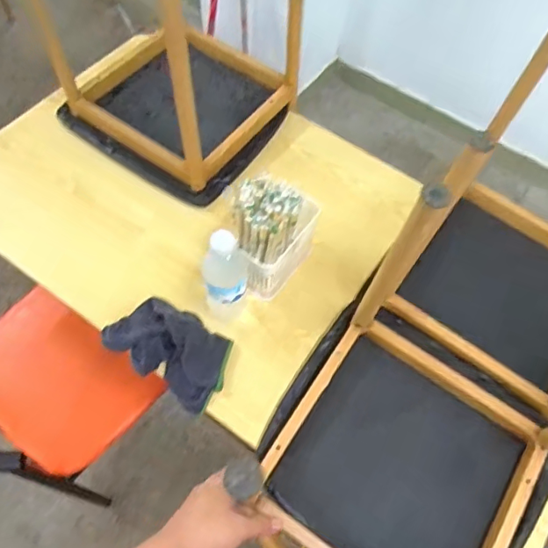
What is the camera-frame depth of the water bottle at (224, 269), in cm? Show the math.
Opposite edges: (224, 229), (224, 320)
True size across the line of sight ≈ 14.1 cm
Size in the image = 320 - 229 = 91 px
Focal length ≈ 520 px
Depth = focal length · true size / size in the image = 520 · 14.1 / 91 = 80.6 cm
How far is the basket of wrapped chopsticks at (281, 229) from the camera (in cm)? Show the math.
Opposite edges: (268, 174), (268, 300)
True size across the line of sight ≈ 19.7 cm
Size in the image = 300 - 174 = 126 px
Depth = focal length · true size / size in the image = 520 · 19.7 / 126 = 81.3 cm
